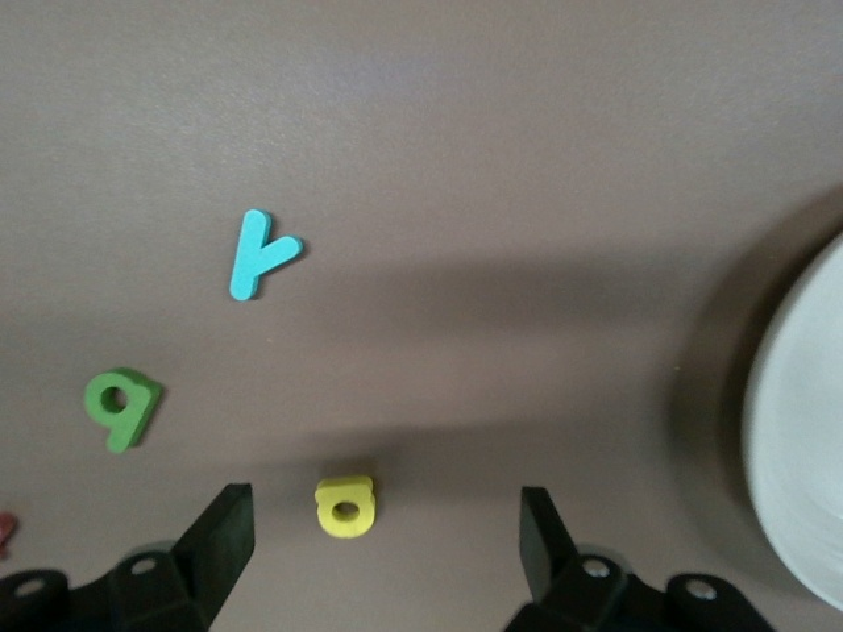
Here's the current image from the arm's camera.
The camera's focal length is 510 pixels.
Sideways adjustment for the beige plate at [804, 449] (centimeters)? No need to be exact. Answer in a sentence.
Relative to the jaws, the side-to-side position of the beige plate at [804, 449] is 17 centimeters to the right.
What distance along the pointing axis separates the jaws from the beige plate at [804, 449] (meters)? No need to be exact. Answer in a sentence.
The forward distance from the fingertips along the gripper's axis to the beige plate at [804, 449] is 0.05 meters.
